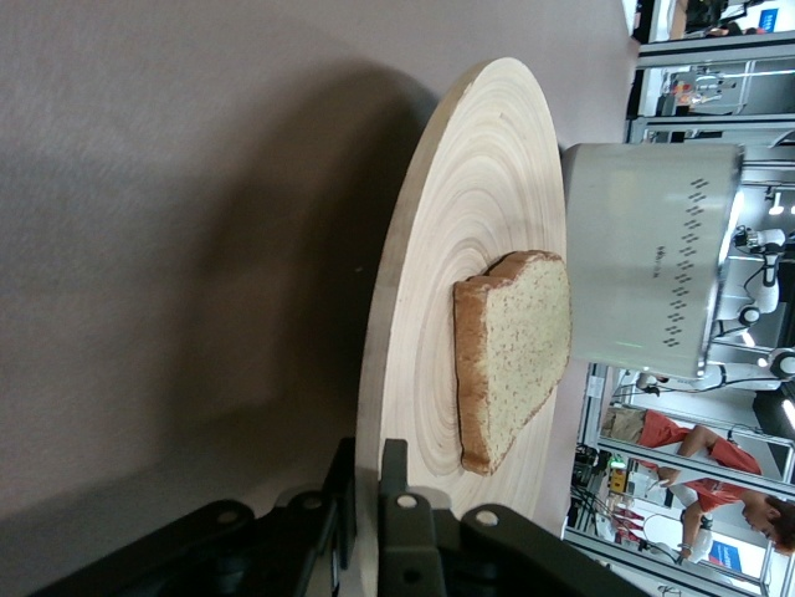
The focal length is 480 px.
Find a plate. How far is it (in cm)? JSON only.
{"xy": [447, 248], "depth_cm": 22.2}
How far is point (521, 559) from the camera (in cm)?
9.7
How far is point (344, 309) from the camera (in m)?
0.21
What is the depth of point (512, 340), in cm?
26.5
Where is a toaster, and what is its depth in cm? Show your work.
Position in the image: (646, 273)
Opposite edges: (652, 144), (652, 371)
Apparent size = 371 - 144 = 227 px
Actual size ≈ 23.9 cm
Depth = focal length * actual size / apparent size = 480 * 23.9 / 227 = 50.5 cm
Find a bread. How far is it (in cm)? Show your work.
Position in the image: (517, 356)
Opposite edges: (509, 253), (516, 437)
Apparent size = sqrt((516 - 509)^2 + (437 - 253)^2) = 184 px
Actual size ≈ 10.9 cm
Depth = focal length * actual size / apparent size = 480 * 10.9 / 184 = 28.4 cm
